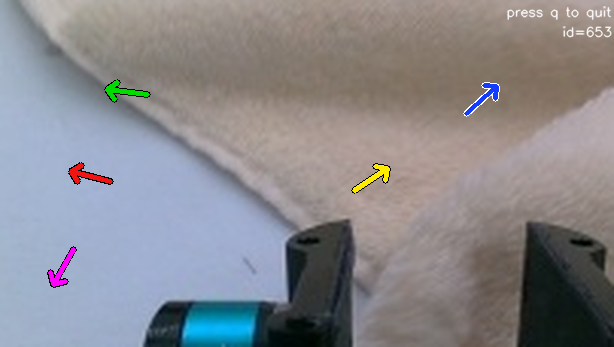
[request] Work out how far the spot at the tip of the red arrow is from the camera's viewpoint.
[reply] 192 millimetres
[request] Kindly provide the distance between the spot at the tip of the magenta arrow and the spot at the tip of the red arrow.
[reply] 35 millimetres
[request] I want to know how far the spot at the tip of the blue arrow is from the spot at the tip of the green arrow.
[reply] 116 millimetres
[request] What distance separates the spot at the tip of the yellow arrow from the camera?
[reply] 186 millimetres
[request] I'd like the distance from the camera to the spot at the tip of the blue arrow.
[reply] 187 millimetres
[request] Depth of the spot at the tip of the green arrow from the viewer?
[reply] 210 millimetres
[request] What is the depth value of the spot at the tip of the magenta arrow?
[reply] 171 millimetres
